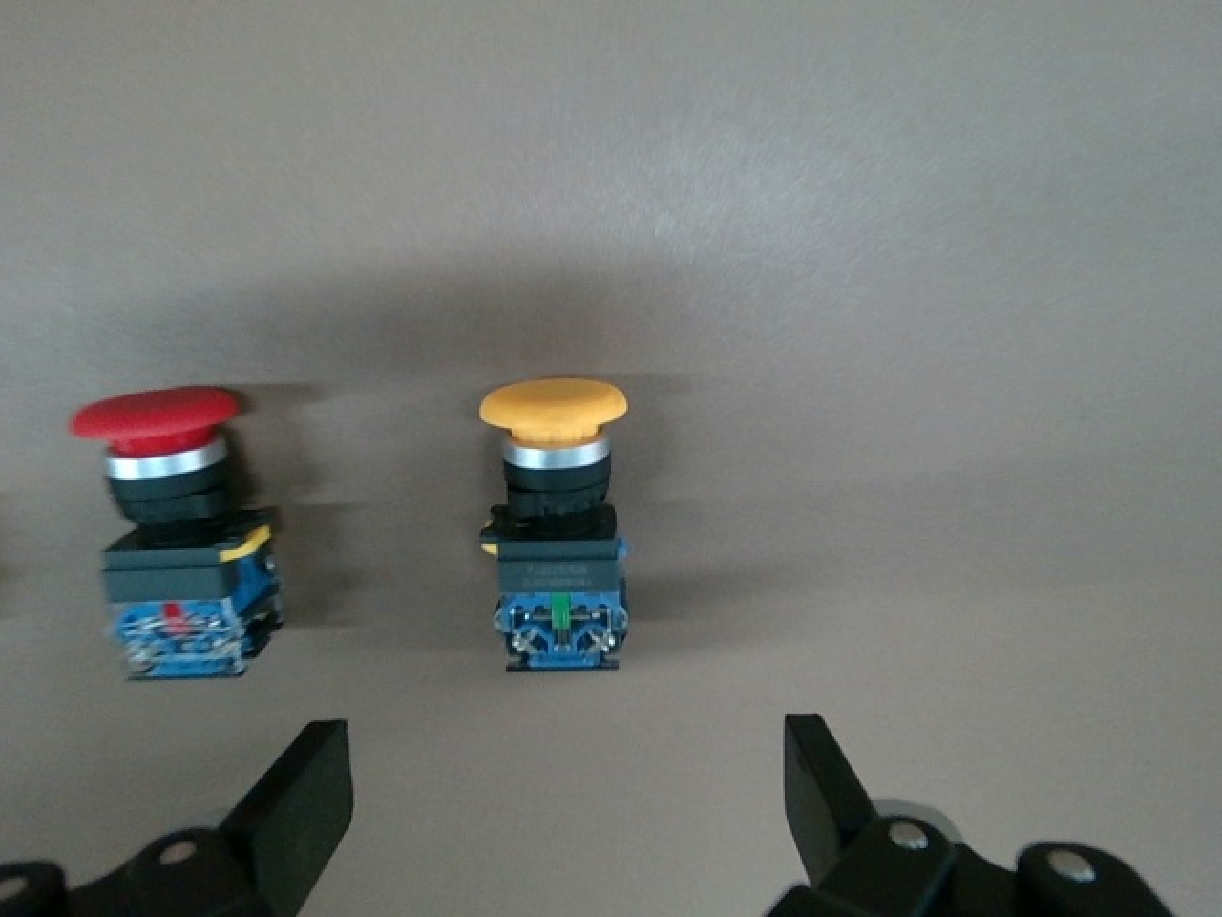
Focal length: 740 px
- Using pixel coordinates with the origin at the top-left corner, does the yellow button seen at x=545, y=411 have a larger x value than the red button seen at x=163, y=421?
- yes
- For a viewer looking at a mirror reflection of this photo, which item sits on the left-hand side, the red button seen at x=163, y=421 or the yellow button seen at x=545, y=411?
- the yellow button
